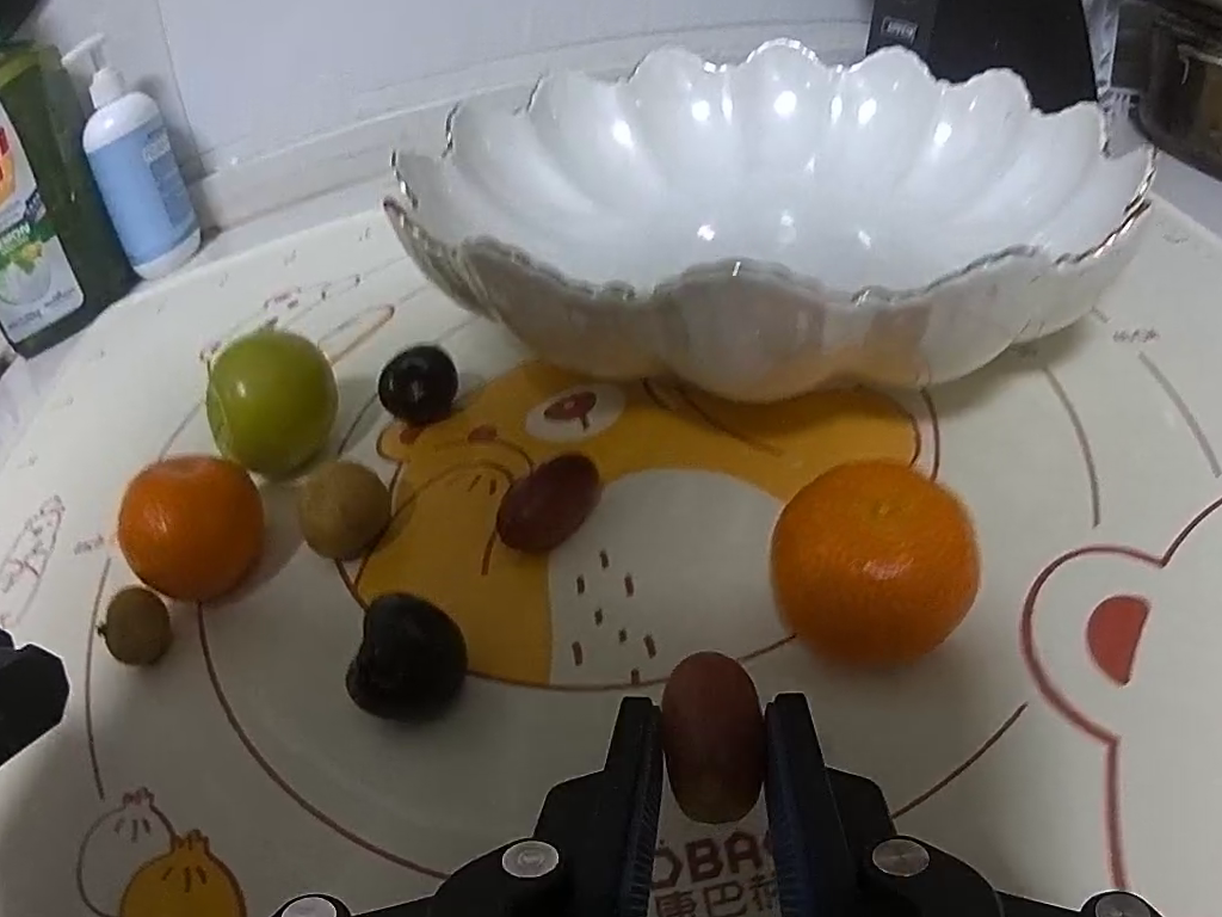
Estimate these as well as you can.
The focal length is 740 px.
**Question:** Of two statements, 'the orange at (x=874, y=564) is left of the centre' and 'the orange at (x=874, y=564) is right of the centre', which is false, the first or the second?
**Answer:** the first

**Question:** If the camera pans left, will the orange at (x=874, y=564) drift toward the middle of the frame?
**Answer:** no

